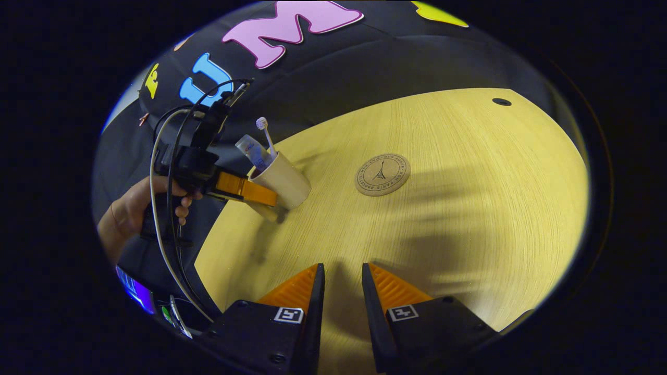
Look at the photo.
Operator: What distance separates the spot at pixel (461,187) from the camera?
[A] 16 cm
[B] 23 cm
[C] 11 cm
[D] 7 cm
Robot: A
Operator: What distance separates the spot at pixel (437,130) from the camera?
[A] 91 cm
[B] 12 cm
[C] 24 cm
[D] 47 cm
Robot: C
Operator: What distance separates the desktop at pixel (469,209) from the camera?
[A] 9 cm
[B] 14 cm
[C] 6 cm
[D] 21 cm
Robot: B
